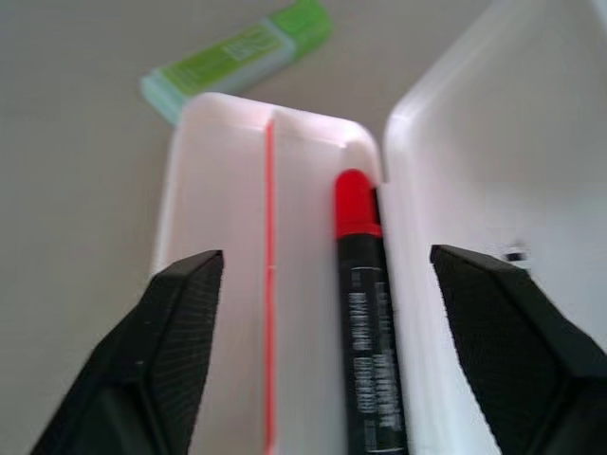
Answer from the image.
Query: Need depth of pixel <369, 237> from the camera.
[A] 15 centimeters
[B] 31 centimeters
Result: [A] 15 centimeters
Query: how much deeper in the frame is pixel <203, 154> than pixel <151, 284>
[A] 22 centimeters
[B] 8 centimeters
[C] 13 centimeters
Result: [B] 8 centimeters
Query: Taking depth into account, what's the distance between pixel <490, 69> and pixel <406, 439>?
[A] 6 centimeters
[B] 13 centimeters
Result: [B] 13 centimeters
Query: how far away is pixel <247, 31> from pixel <203, 154>
[A] 13 centimeters
[B] 22 centimeters
[C] 7 centimeters
[D] 4 centimeters
Result: [C] 7 centimeters
Query: Compute the depth of pixel <474, 126> in camera coordinates.
[A] 8 centimeters
[B] 22 centimeters
[C] 38 centimeters
[D] 13 centimeters
Result: [D] 13 centimeters
Query: What depth would a depth sensor at the camera report for pixel <406, 439>?
[A] 35 centimeters
[B] 8 centimeters
[C] 21 centimeters
[D] 13 centimeters
Result: [D] 13 centimeters
Query: Measured from the camera, is pixel <490, 69> farther than pixel <247, 31>?
[A] Yes
[B] No
Result: [B] No
Query: How far is pixel <474, 126> away from pixel <369, 237>?
[A] 3 centimeters
[B] 6 centimeters
Result: [B] 6 centimeters
